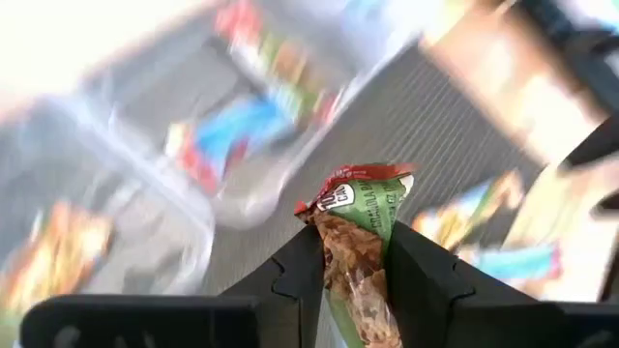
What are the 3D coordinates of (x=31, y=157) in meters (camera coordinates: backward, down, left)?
(-0.197, -0.013, 0.178)

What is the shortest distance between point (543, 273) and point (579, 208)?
11.6 centimetres

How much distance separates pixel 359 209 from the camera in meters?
0.089

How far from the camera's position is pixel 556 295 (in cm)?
32.1

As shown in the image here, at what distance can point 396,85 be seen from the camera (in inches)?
12.66

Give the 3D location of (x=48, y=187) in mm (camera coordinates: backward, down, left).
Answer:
(-195, 6, 166)

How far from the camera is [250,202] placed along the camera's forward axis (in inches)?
9.39

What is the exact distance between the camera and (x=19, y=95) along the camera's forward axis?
204 millimetres

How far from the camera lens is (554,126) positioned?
40.1cm

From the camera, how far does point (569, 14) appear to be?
0.439 meters

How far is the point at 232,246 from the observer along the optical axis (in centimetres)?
22.5

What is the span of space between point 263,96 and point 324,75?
0.065 meters

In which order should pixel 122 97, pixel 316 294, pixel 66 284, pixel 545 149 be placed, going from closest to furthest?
pixel 316 294 < pixel 66 284 < pixel 122 97 < pixel 545 149

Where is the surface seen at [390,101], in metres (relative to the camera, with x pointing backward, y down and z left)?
(-0.313, -0.075, -0.078)

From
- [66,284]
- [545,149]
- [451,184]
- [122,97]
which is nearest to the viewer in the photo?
[66,284]

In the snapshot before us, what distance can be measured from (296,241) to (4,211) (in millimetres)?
205

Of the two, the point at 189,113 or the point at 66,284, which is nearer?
the point at 66,284

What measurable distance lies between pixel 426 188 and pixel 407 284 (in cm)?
24.2

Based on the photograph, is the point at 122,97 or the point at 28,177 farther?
the point at 122,97

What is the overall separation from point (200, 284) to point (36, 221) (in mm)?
105

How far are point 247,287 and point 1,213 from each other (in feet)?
0.694

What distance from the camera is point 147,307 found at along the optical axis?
0.116 feet
